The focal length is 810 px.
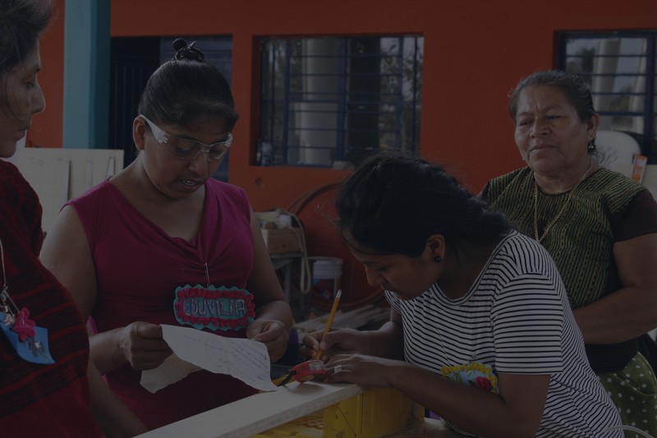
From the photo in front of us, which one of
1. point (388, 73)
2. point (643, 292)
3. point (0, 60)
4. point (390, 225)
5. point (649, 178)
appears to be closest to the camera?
point (0, 60)

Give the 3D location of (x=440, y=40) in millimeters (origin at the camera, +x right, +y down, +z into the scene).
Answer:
(1072, -1705, 7734)

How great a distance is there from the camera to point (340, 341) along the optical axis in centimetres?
218

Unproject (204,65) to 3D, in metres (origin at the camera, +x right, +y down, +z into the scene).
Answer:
(-0.34, -0.42, 2.21)

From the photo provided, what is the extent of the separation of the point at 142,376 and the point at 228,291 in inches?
12.8

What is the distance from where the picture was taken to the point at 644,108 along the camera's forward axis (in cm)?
727

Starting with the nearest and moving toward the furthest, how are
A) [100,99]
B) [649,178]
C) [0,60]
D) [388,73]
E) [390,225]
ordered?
[0,60], [390,225], [649,178], [100,99], [388,73]

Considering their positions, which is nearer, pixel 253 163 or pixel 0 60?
pixel 0 60

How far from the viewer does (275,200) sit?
27.9ft

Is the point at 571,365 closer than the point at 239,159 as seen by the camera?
Yes

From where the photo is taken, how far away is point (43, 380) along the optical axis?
1381mm

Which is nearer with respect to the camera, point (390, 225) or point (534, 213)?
point (390, 225)

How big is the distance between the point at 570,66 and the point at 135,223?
616 centimetres

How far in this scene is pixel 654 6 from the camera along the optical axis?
22.8 ft

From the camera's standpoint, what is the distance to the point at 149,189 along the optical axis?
2.20 metres

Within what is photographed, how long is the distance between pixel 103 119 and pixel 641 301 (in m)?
4.60

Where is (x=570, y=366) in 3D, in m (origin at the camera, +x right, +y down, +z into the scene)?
(0.55, 0.34, 1.85)

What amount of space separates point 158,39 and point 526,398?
8.58m

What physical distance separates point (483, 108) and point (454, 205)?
5.95 m

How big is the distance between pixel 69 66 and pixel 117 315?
4387mm

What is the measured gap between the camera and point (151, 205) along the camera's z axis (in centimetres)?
219

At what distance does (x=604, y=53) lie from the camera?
7305 millimetres

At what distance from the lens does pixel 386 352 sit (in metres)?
2.25
